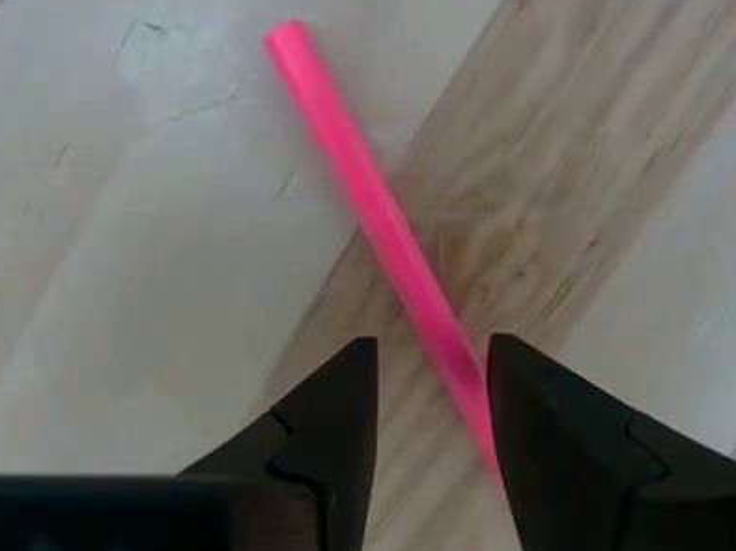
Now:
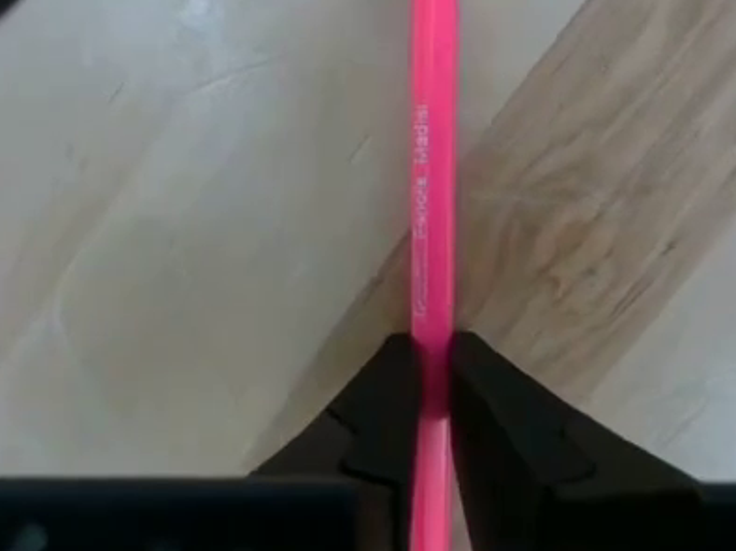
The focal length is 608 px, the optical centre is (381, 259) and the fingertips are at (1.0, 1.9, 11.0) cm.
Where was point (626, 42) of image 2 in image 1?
[530, 56]
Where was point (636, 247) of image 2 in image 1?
[559, 248]
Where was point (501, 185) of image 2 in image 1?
[423, 205]
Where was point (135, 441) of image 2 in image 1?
[122, 447]
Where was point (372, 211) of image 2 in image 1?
[310, 235]
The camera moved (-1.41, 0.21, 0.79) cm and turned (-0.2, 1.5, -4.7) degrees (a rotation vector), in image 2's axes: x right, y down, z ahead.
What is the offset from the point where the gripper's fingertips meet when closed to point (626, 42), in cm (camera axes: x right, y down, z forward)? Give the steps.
Match in image 1: (530, 56)
Lens distortion: small
Without the rotation = (530, 56) rotated by (0.2, -1.5, 4.7) degrees = (529, 67)
Parallax in x = 529 − 626 = -97 px
Pixels from centre = 529 − 381 = 148 px
Depth = (focal length × move right − pixels from centre × move ahead) / parallax = (608 × (-1.41) − 148 × 0.79) / (-97) = (-857.28 − 116.92) / (-97) = -974.2 / (-97) = 10.0 cm
Right of the camera = (x − centre x) × depth / focal length = (626 − 381) × 10.0 / 608 = 4.0 cm
Down from the camera = (y − centre y) × depth / focal length = (42 − 259) × 10.0 / 608 = -3.6 cm
From the fingertips = (right, down, depth) − fingertips = (4.0, -3.6, 10.0) − (1.0, 1.9, 11.0) = (3.0, -5.5, -1.0) cm
Is that point where the fingertips would close? no
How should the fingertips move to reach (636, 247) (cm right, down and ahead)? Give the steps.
Match in image 1: (559, 248)
Lens distortion: small
Without the rotation = (559, 248) rotated by (0.2, -1.5, 4.7) degrees = (542, 260)
Parallax in x = 542 − 636 = -94 px
Pixels from centre = 542 − 381 = 161 px
Depth = (focal length × move right − pixels from centre × move ahead) / parallax = (608 × (-1.41) − 161 × 0.79) / (-94) = (-857.28 − 127.19) / (-94) = -984.47 / (-94) = 10.5 cm
Right of the camera = (x − centre x) × depth / focal length = (636 − 381) × 10.5 / 608 = 4.4 cm
Down from the camera = (y − centre y) × depth / focal length = (247 − 259) × 10.5 / 608 = -0.2 cm
From the fingertips = (right, down, depth) − fingertips = (4.4, -0.2, 10.5) − (1.0, 1.9, 11.0) = (3.4, -2.1, -0.5) cm
Is that point where the fingertips would close? no
